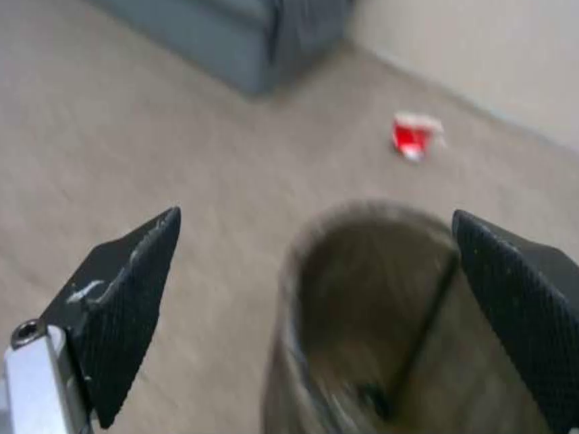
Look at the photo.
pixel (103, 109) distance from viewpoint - 730 mm
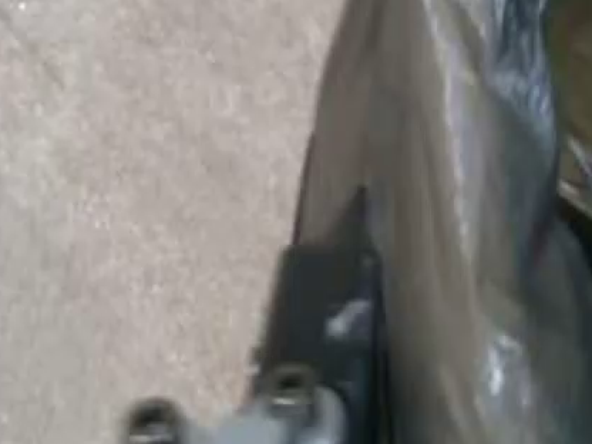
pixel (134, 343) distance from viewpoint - 324 mm
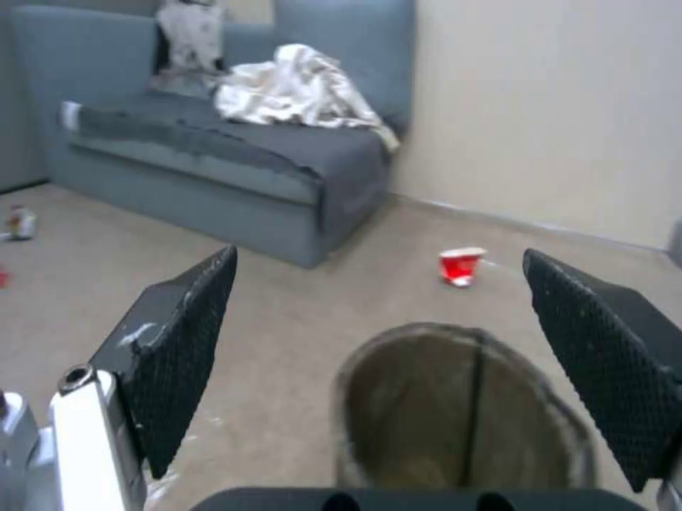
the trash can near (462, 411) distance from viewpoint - 469 mm
